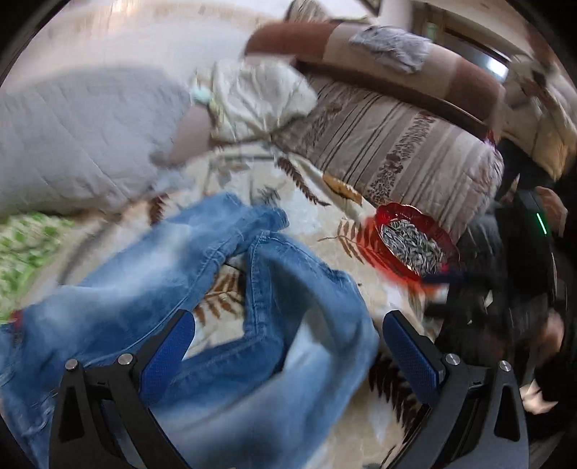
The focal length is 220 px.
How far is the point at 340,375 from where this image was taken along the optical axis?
0.16 metres

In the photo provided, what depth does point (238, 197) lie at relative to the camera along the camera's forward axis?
0.40 m

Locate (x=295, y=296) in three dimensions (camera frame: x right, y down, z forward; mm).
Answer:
(9, 48, 217)

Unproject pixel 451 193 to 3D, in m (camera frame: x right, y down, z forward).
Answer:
(0.363, -0.118, 0.379)

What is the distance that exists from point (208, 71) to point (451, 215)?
0.85 metres

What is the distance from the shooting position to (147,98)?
33.6cm

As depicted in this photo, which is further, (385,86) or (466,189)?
(385,86)

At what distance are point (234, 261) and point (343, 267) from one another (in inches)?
6.59

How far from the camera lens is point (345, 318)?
0.620 feet

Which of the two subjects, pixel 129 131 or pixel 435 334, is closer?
pixel 435 334

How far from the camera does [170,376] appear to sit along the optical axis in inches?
2.92

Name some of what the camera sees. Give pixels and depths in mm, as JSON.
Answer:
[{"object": "jeans", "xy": [202, 281], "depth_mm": 231}]

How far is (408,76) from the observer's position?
0.42 meters

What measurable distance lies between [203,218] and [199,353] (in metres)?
0.21

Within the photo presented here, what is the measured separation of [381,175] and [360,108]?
0.24 metres

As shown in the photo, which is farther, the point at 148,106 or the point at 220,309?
the point at 148,106

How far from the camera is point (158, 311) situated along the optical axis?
194 millimetres

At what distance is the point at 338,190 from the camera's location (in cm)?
48.0
